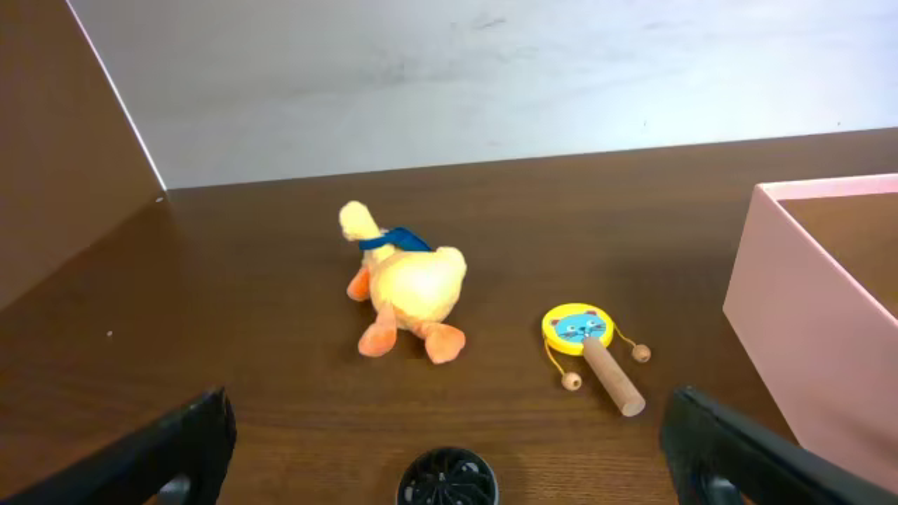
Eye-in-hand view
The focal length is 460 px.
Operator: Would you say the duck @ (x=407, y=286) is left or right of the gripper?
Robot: Left.
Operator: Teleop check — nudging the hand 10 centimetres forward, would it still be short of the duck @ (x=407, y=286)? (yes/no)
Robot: Yes.
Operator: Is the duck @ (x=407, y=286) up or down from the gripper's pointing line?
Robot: Down.
